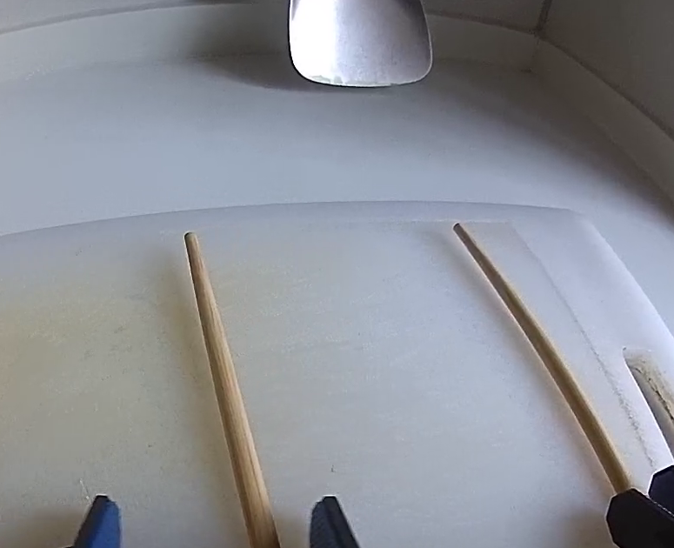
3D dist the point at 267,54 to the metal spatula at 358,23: 9 centimeters
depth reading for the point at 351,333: 17 centimeters
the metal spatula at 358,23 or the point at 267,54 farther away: The point at 267,54
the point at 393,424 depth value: 15 centimeters
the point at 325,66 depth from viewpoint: 32 centimeters
